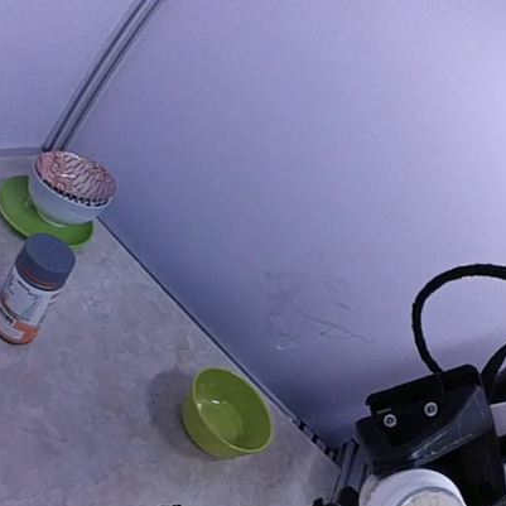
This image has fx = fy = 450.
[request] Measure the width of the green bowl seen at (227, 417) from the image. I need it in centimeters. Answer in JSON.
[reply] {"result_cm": 10.9}
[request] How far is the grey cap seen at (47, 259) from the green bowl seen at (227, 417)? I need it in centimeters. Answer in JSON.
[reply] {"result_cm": 28.5}
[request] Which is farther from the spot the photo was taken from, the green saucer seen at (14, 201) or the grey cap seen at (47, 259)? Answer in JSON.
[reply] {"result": "green saucer"}
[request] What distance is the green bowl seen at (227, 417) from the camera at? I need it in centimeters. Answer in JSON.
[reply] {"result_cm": 52.9}
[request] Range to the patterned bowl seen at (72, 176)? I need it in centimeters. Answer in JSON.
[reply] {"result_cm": 59.0}
